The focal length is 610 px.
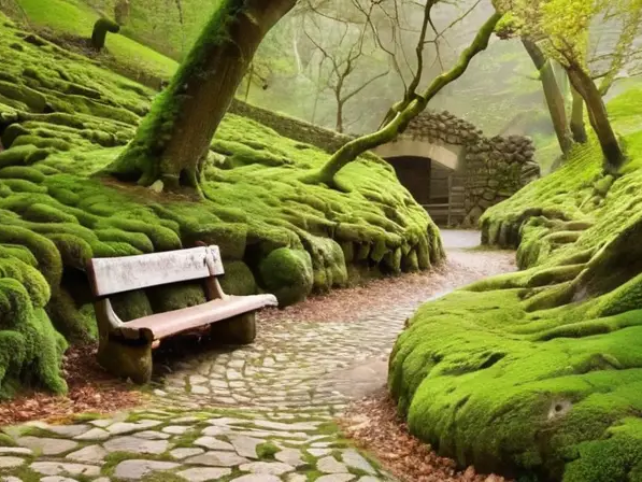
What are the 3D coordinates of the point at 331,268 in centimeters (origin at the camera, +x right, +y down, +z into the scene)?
(18, 46, 1016)

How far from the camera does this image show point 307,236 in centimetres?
987

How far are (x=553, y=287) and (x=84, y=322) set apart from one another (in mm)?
4254

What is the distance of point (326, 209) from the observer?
11384mm

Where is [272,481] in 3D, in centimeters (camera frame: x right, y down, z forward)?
(-24, 120, 303)

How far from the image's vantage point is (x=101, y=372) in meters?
5.12

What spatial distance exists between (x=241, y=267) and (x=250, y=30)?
3.27 meters

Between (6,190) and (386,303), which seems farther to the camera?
(386,303)

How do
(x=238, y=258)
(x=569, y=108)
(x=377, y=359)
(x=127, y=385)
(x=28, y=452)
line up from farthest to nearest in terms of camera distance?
(x=569, y=108) > (x=238, y=258) > (x=377, y=359) > (x=127, y=385) > (x=28, y=452)

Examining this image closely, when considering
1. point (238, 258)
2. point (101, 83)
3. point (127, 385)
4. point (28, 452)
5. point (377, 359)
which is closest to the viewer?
point (28, 452)

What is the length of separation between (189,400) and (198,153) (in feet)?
16.6

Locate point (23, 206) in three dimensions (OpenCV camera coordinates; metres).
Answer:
(-3.22, -0.38, 6.53)

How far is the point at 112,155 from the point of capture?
980 centimetres

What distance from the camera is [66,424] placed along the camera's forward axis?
376 cm

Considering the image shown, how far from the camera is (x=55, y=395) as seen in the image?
174 inches

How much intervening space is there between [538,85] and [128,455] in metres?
43.5

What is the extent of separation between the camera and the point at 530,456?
2773 millimetres

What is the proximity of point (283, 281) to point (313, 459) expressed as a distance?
5.25 m

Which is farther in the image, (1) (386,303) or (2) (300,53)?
(2) (300,53)

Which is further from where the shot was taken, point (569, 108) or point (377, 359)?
point (569, 108)

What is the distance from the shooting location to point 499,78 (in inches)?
1898

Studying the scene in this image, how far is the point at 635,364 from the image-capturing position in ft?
10.4

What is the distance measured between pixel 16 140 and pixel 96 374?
5742 millimetres
